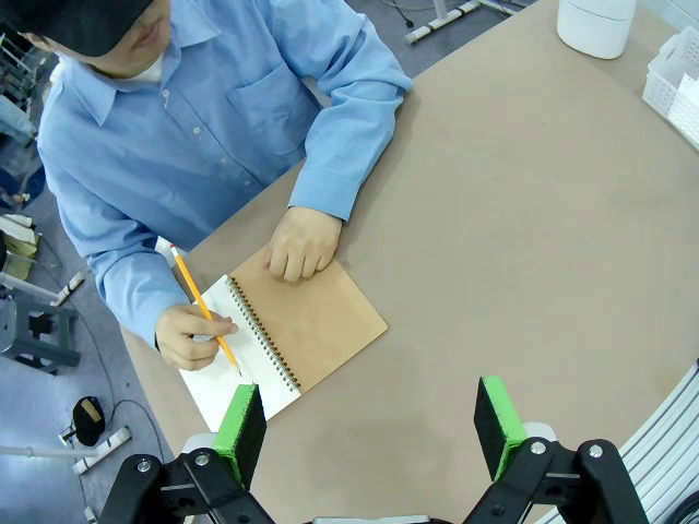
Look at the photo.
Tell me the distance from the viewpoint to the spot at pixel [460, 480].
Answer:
About 0.402 m.
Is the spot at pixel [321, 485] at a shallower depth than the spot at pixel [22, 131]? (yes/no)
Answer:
Yes.
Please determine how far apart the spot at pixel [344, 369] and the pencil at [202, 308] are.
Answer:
About 0.200 m, straight-line.
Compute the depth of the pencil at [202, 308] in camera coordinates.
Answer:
Approximately 0.491 m.
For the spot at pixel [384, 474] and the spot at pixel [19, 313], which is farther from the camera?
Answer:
It would be the spot at pixel [19, 313].
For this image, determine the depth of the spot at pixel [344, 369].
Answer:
Somewhere near 0.483 m.
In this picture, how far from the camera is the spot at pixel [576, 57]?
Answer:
Estimated at 0.522 m.
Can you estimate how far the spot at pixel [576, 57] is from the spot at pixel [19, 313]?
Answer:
About 2.317 m.
